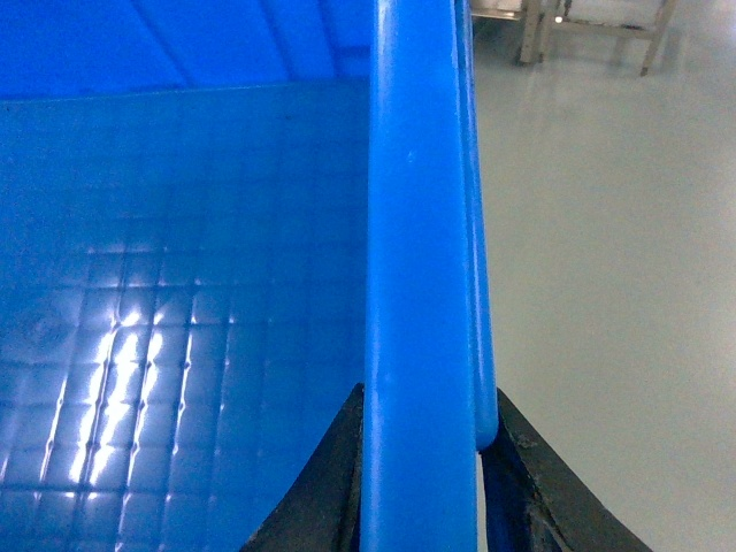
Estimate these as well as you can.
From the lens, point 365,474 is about 6.6 cm away.
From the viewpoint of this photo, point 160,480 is 21.6 cm away.
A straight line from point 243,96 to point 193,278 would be 11.4 cm long.
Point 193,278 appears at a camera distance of 24.7 cm.
